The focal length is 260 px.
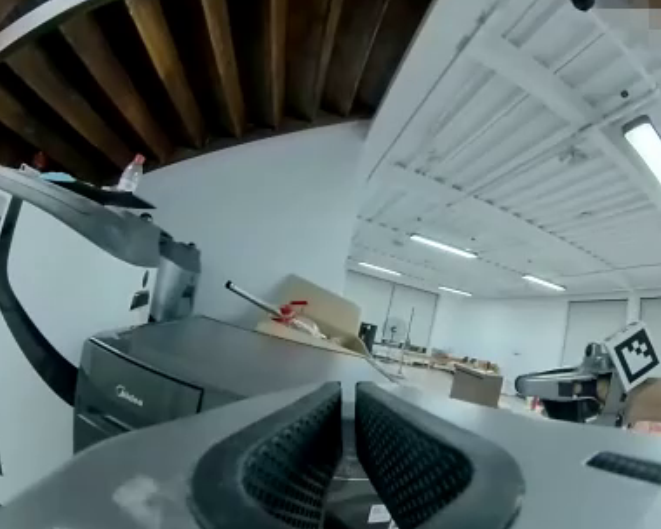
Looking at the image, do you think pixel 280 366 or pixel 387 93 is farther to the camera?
pixel 387 93

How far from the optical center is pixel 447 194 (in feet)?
8.794

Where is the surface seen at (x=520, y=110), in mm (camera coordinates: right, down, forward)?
(1318, -1070, 1403)

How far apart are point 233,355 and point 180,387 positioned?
7.41 inches

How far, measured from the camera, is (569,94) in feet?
3.417

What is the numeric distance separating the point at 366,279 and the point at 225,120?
4254mm

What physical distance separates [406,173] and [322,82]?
1460 millimetres

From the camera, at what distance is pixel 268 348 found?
25.10 inches

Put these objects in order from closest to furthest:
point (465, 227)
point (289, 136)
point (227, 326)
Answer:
point (227, 326), point (289, 136), point (465, 227)

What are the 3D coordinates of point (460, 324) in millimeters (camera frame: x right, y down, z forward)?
(2848, 1349, 5363)

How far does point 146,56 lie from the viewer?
802 millimetres

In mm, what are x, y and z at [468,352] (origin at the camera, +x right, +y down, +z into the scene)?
(2910, 1891, 5028)

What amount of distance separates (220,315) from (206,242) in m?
0.489

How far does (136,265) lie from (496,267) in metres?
4.691

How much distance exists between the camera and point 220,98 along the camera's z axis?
1.261 meters

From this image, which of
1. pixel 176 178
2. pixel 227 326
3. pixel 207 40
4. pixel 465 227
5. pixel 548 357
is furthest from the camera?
pixel 548 357

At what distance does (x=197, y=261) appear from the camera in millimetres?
1349

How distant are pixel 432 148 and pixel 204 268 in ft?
6.960

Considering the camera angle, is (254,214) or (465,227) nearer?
(254,214)

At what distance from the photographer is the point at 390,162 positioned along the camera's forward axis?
254.8 cm

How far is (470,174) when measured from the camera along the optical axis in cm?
233.0

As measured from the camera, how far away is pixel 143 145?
1.354 metres

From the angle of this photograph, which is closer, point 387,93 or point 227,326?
point 227,326
